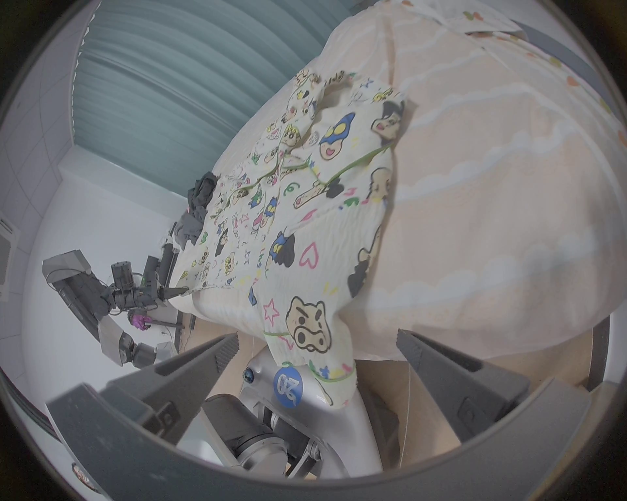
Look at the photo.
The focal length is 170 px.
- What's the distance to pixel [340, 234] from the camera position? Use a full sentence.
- The z-distance from the camera to pixel [340, 234] is 12.2 centimetres.
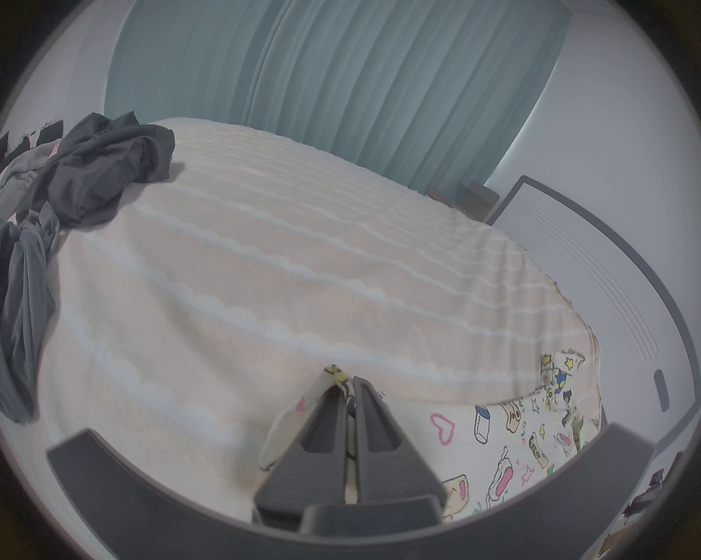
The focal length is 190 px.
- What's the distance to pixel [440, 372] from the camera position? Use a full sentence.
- The z-distance from the camera to pixel [440, 372] is 16.7 centimetres.
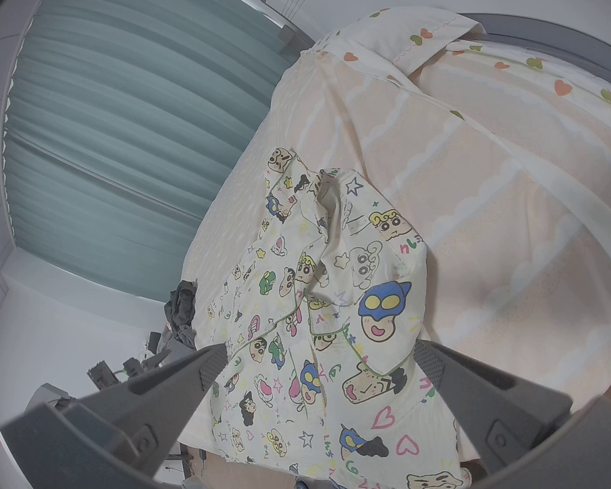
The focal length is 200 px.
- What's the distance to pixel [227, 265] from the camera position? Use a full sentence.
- The z-distance from the camera to pixel [227, 265] is 60.3 centimetres.
